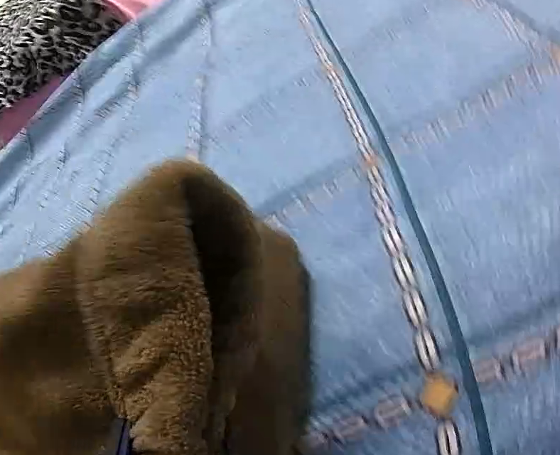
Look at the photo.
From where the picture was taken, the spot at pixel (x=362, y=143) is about 0.253 m away.
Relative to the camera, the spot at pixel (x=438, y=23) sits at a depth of 0.286 m.
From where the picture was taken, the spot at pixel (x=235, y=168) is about 0.311 m away.
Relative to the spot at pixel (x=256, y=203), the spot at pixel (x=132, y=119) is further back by 0.235 m.
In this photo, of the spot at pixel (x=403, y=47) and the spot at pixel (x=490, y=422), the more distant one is the spot at pixel (x=403, y=47).
